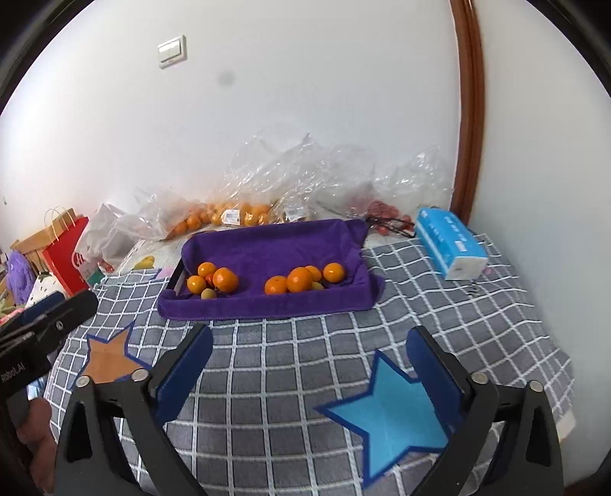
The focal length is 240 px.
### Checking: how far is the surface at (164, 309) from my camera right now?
12.8 in.

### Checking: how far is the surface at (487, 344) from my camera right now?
9.8 in.

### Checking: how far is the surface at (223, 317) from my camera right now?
13.0 in.

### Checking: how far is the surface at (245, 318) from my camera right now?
13.2 in.

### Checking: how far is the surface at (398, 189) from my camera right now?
21.0 in.

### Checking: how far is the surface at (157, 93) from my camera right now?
16.3 in.

